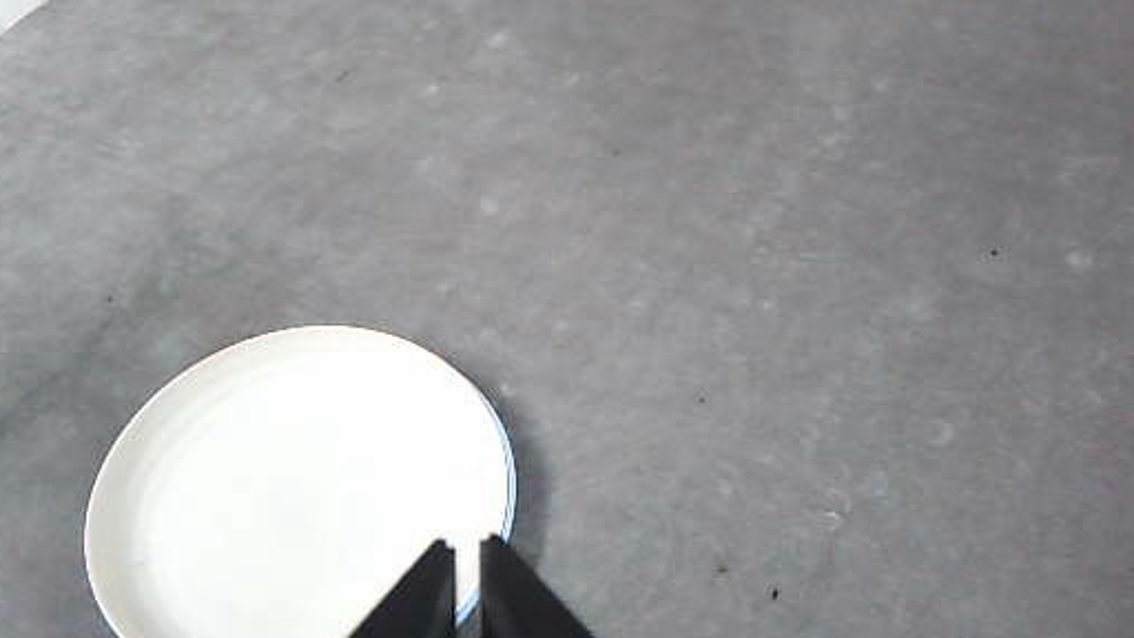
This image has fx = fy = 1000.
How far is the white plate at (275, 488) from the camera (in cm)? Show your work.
Real size ≈ 20.6 cm
Opposite edges: (98, 598), (493, 413)
Size in pixels = √((493 − 98)² + (598 − 413)²) = 436 px
Depth = focal length × real size ÷ size in pixels = 1000 × 20.6 ÷ 436 = 47.2 cm
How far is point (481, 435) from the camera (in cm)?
49.3
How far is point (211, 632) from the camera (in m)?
0.464
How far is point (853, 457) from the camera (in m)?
0.475
